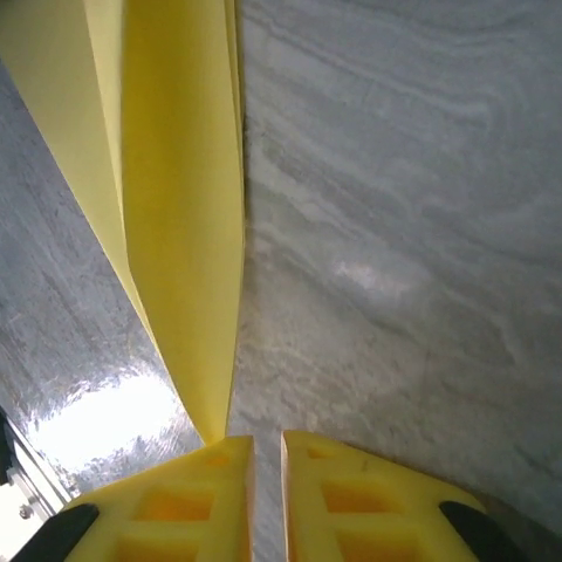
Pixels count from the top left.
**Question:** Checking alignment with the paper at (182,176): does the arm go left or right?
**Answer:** Left.

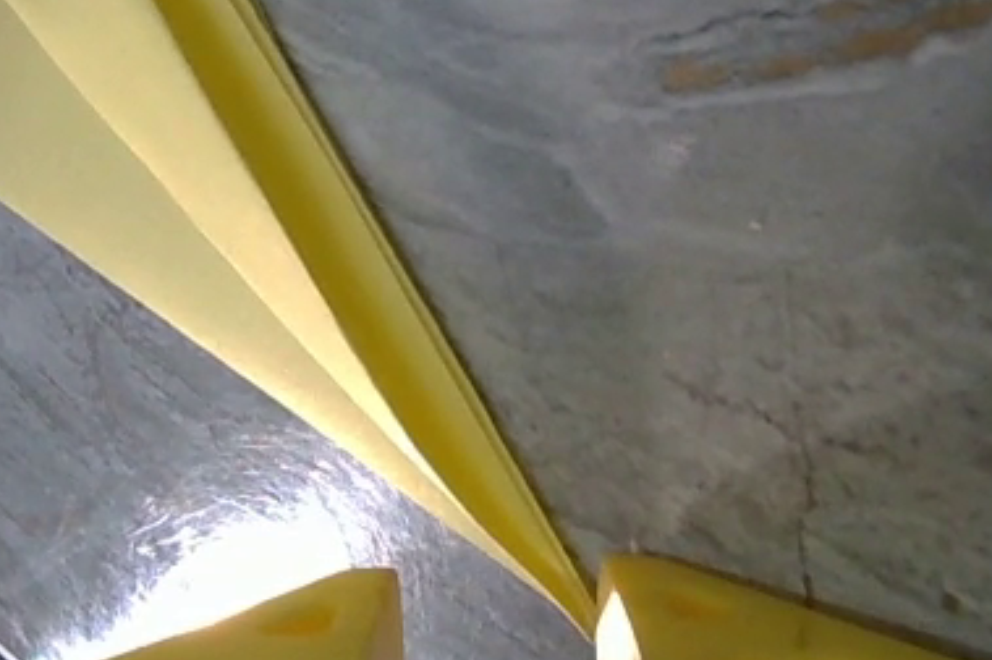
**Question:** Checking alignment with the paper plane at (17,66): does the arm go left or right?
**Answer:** Left.

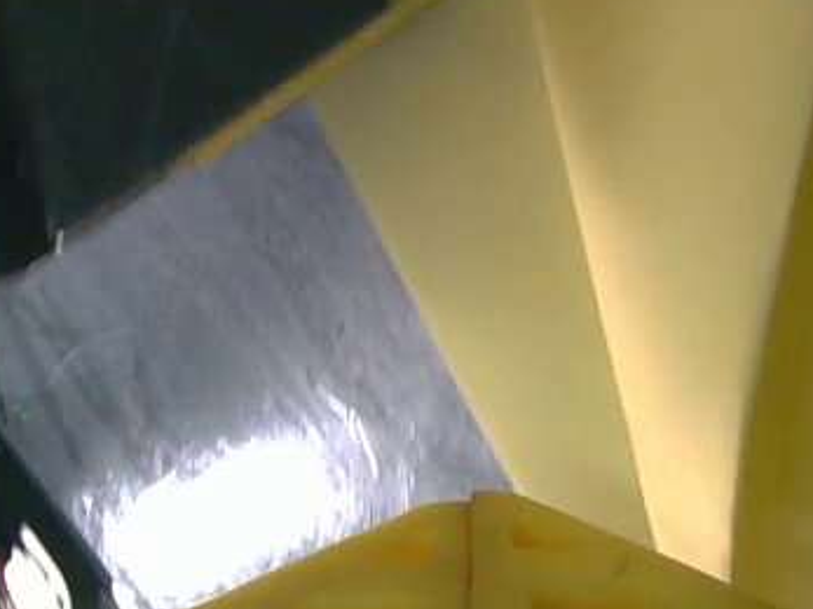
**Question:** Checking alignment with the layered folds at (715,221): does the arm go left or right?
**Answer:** Right.

